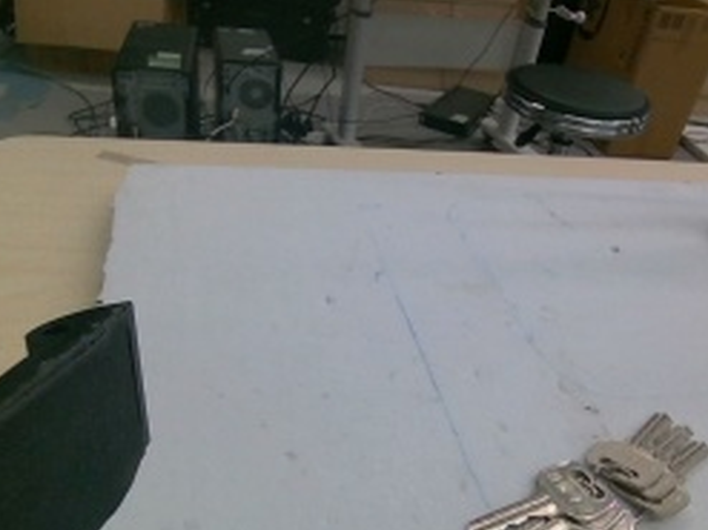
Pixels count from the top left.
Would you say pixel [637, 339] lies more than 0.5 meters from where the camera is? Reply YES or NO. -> NO.
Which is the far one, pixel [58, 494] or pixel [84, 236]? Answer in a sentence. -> Comparing how far pixel [58, 494] and pixel [84, 236] are from the camera, the farther is pixel [84, 236].
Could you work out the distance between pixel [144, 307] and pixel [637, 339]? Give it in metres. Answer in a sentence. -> The actual distance between pixel [144, 307] and pixel [637, 339] is close to 0.224 meters.
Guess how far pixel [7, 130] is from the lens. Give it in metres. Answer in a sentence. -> The z-distance from the camera to pixel [7, 130] is 1.929 meters.
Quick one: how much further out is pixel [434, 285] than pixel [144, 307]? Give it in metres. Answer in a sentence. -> The extra depth of pixel [434, 285] over pixel [144, 307] is 0.040 meters.
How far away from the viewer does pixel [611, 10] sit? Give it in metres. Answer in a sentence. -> Pixel [611, 10] appears at a camera distance of 2.286 meters.
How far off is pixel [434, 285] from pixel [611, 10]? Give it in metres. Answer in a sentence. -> Measured point to point, pixel [611, 10] and pixel [434, 285] are 2.378 meters apart.
